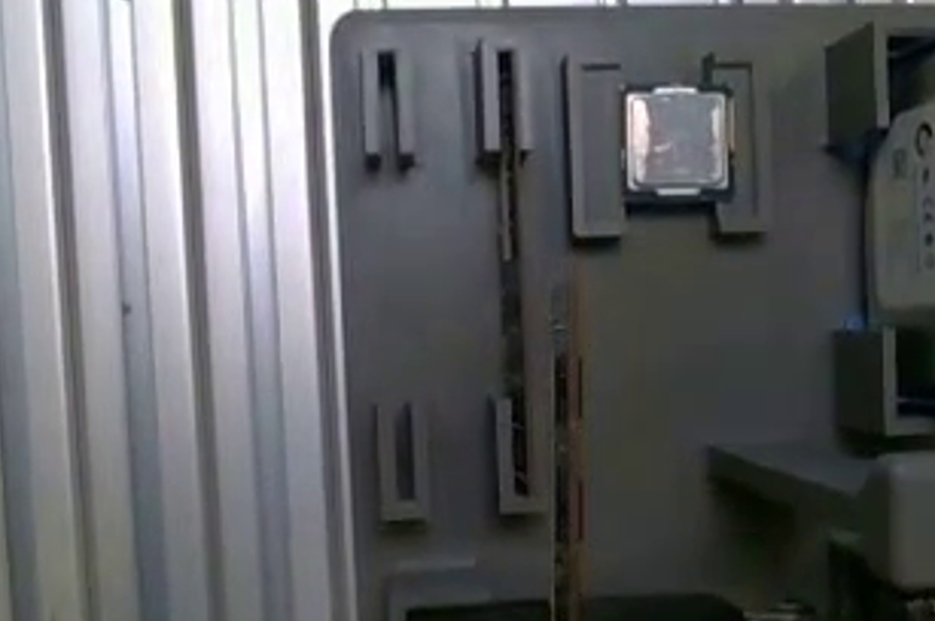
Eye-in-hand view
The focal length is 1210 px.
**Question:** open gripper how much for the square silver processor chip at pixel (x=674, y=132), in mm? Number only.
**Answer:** 33

